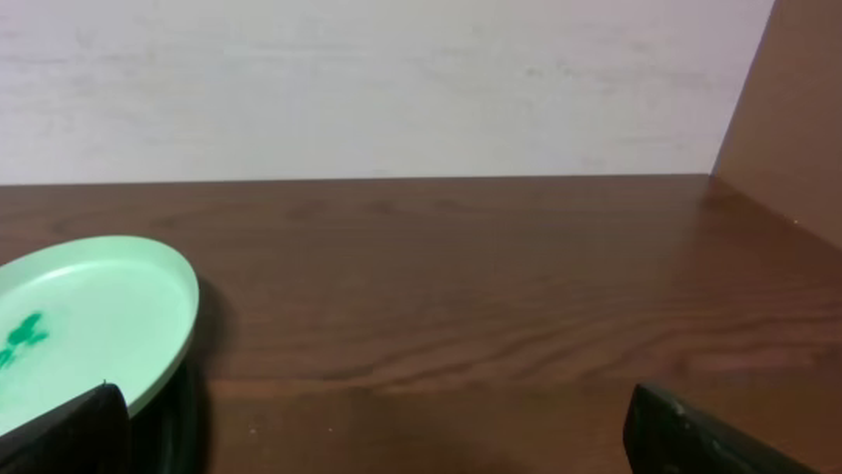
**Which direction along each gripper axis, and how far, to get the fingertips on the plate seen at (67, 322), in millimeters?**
In the gripper frame, the offset from the fingertips to the plate seen at (67, 322) is 199 millimeters to the left, 113 millimeters down and 205 millimeters forward.

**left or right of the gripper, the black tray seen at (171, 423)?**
Left for the black tray seen at (171, 423).

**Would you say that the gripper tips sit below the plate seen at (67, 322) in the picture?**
Yep.

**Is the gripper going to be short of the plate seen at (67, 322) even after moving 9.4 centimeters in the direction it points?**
yep

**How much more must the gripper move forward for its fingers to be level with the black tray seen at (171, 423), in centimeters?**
Around 13.9 centimeters forward.

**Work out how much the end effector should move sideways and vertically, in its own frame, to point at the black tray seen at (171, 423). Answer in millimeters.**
You'd move 110 millimeters to the left and 135 millimeters down.

